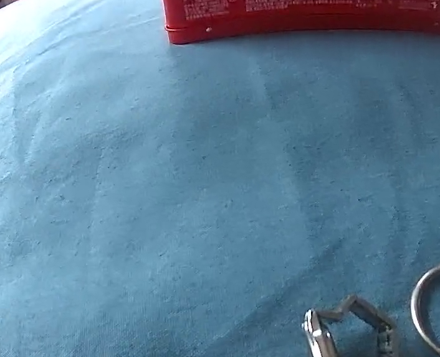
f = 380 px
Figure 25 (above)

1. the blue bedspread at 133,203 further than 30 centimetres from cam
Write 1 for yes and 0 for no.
0
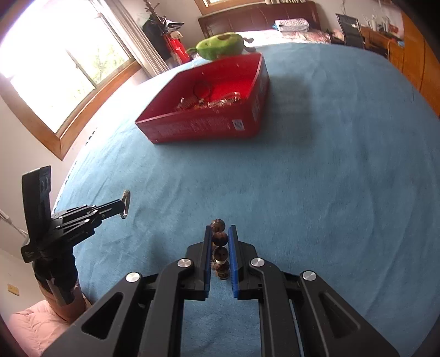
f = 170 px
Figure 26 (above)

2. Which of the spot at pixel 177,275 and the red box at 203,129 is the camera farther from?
the red box at 203,129
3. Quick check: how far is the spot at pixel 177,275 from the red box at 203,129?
about 24.4 centimetres
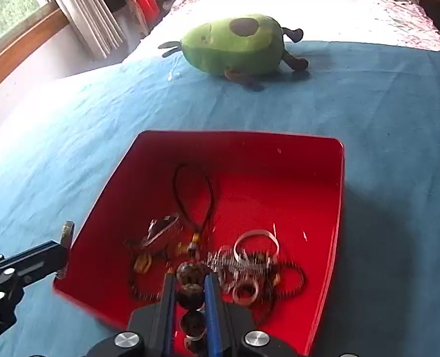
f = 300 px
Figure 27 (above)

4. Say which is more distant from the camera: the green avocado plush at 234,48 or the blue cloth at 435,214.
the green avocado plush
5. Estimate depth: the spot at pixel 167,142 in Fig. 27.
about 37.6 centimetres
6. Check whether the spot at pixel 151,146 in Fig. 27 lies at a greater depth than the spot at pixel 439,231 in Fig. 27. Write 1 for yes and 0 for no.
1
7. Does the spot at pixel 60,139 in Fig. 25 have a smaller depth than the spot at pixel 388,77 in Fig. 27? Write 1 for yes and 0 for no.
1
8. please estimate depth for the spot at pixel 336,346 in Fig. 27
about 22.2 centimetres
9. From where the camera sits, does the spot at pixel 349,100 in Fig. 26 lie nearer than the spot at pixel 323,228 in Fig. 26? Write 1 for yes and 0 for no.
0
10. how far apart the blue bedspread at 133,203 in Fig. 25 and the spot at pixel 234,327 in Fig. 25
about 7.6 centimetres
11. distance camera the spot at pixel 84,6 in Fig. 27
about 161.8 centimetres
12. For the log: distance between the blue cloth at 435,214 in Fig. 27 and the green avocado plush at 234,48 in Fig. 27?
about 38.2 centimetres
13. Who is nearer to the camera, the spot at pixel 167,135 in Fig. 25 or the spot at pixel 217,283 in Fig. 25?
the spot at pixel 217,283 in Fig. 25
